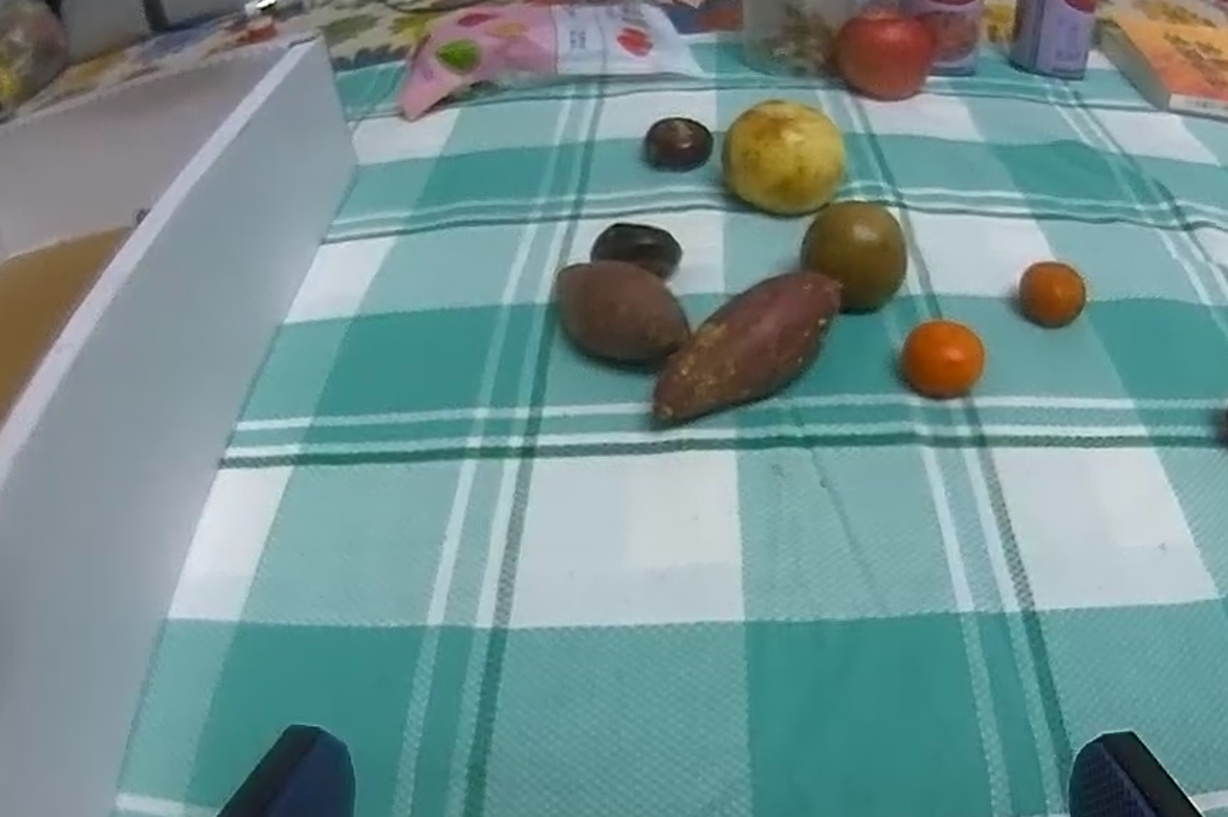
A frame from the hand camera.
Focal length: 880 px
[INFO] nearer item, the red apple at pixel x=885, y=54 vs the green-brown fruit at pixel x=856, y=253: green-brown fruit
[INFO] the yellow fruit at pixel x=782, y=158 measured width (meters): 0.063
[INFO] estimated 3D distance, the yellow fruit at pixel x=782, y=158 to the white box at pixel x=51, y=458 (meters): 0.345
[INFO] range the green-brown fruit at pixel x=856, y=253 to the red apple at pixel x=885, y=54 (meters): 0.253
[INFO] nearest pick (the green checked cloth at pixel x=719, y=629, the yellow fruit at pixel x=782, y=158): green checked cloth
